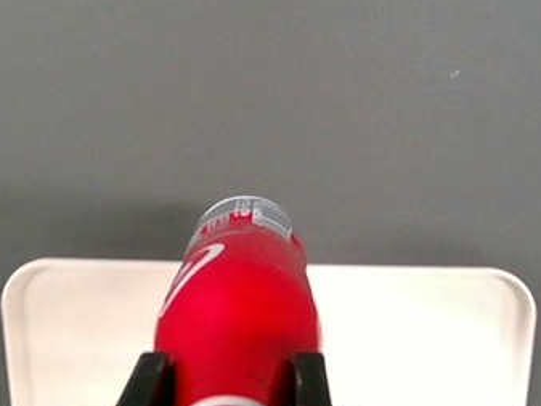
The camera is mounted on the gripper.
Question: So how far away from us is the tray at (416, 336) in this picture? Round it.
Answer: 46 cm

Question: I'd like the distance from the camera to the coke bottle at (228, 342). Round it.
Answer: 15 cm

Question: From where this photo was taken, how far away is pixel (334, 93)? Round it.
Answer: 42 cm

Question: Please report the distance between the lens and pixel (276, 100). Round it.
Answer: 42 cm

